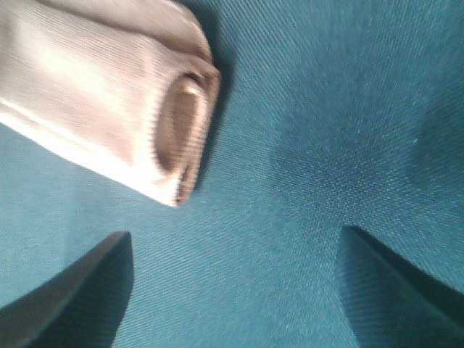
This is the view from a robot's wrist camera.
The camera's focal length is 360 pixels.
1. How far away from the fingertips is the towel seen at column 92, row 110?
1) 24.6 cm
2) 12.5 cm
2
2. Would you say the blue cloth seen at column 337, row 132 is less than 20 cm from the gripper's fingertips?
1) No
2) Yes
2
